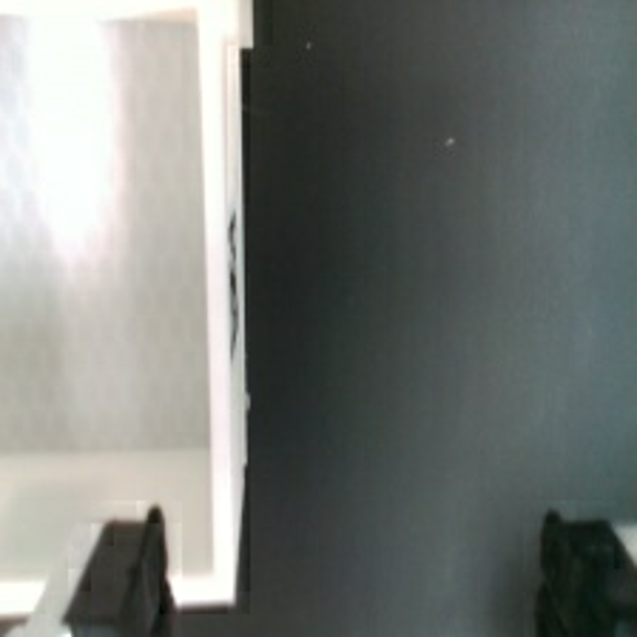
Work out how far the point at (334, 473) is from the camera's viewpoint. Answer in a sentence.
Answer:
The point at (334, 473) sits about 16.0 cm away.
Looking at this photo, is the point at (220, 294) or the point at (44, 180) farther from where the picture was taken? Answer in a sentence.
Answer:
It would be the point at (44, 180).
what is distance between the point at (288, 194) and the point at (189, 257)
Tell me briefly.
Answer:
Approximately 3.3 cm.
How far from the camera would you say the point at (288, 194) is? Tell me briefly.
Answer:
Depth: 14.2 cm.
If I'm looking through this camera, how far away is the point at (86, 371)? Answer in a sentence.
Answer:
The camera is 14.2 cm from the point at (86, 371).
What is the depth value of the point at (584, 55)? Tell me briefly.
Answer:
Somewhere near 14.4 cm.
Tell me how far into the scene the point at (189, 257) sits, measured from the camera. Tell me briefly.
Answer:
Approximately 14.0 cm.
